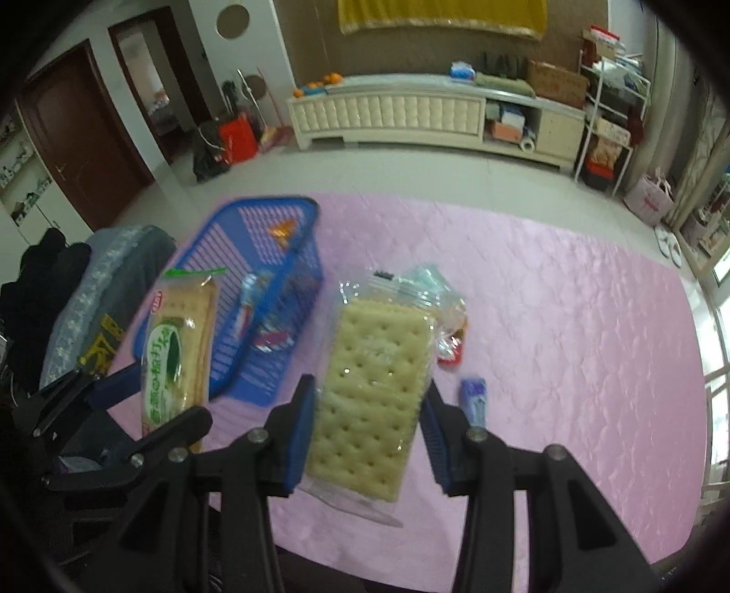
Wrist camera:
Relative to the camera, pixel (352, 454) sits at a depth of 98 mm.
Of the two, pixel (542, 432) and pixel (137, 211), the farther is pixel (137, 211).
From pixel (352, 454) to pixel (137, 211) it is 2655 mm.
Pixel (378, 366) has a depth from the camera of 104 mm.
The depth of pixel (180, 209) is 1451 mm.
